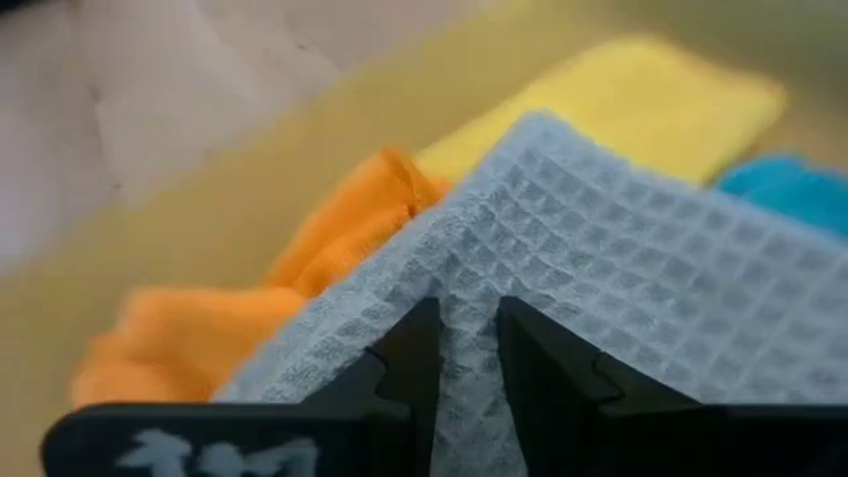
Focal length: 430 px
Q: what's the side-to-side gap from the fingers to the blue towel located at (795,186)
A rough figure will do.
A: 11 cm right
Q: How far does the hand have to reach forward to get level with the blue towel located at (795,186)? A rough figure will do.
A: 4 cm
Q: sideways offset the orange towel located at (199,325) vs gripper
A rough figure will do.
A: 8 cm left
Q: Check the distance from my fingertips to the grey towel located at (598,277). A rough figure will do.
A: 4 cm
